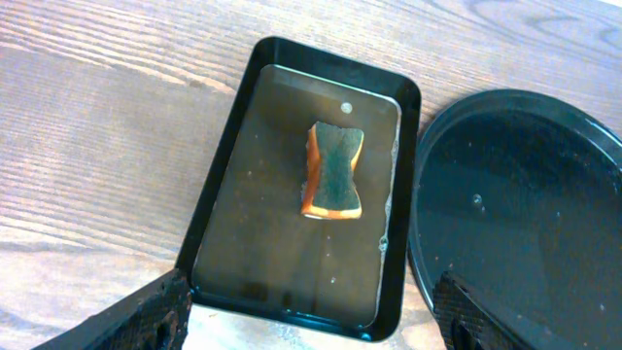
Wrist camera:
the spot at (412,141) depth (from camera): 0.329 metres
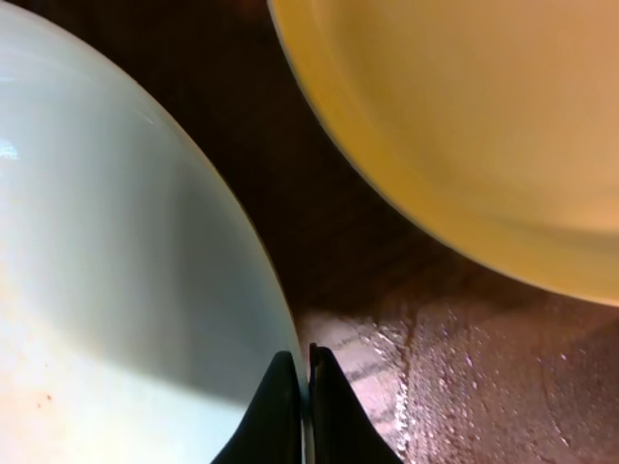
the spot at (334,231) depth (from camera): 0.123 metres
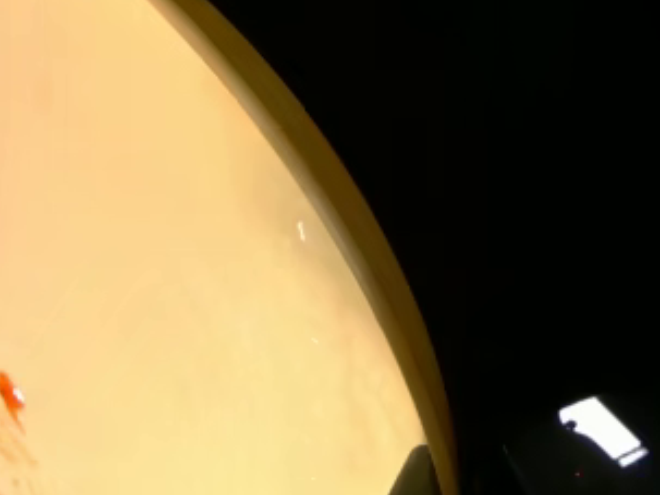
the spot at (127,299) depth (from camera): 0.117 metres
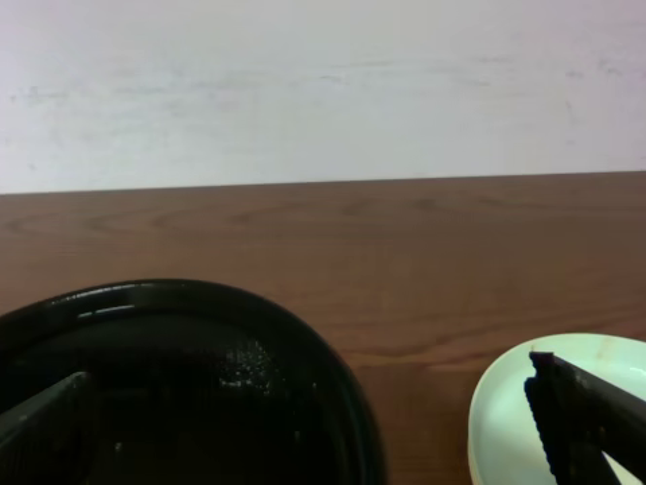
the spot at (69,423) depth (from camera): 0.082 metres
